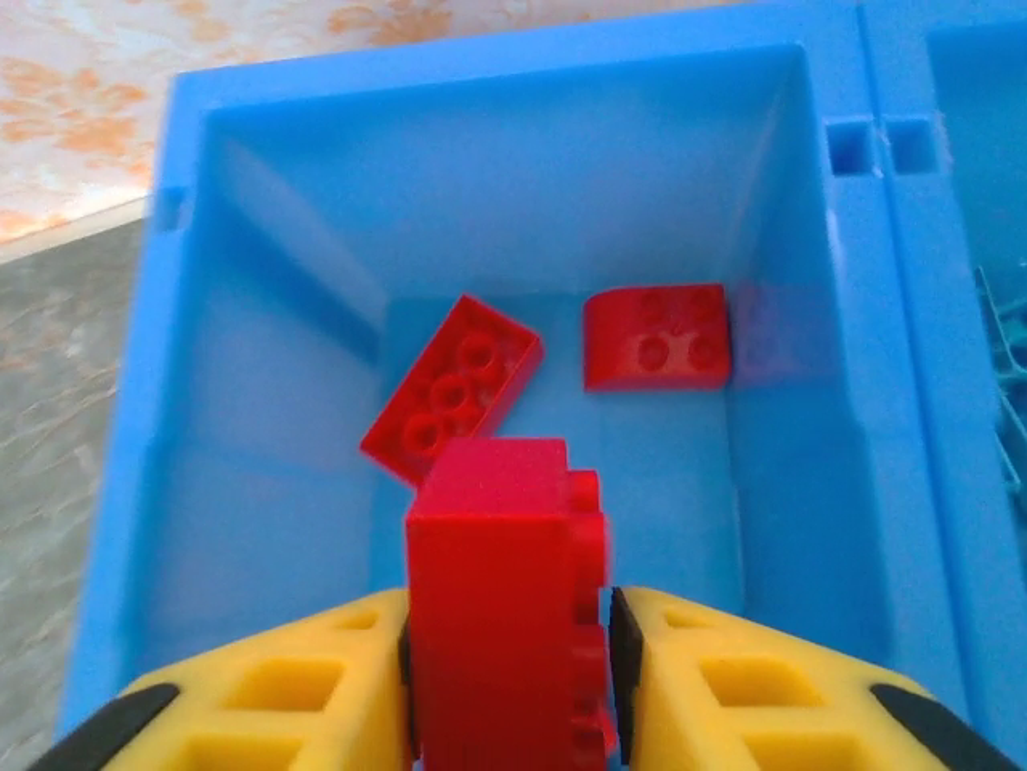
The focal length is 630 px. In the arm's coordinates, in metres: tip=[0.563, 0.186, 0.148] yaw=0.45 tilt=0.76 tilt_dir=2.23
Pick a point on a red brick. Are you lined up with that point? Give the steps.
Red brick: pixel (506, 596)
Where the gripper would land if lowered vertically: (522, 616)
Error right in the picture ≈ 0.004 m
Error up in the picture ≈ 0.004 m
Picture right, in the arm's axes = (cos(yaw), sin(yaw)) = (cos(0.45), sin(0.45)) = (0.900, 0.435)
Picture up, in the arm's axes = (-sin(yaw), cos(yaw)) = (-0.435, 0.900)
Move = error right × picture right + error up × picture up = 0.004 × (0.900, 0.435) + 0.004 × (-0.435, 0.900) = (0.002, 0.005) m
New position = tip + move = (0.563, 0.186) + (0.002, 0.005) = (0.565, 0.191) m
Length of the move = √(0.002² + 0.005²) = 0.005 m
Lined up (within 0.02 m)? 0.005 < 0.02, so yes
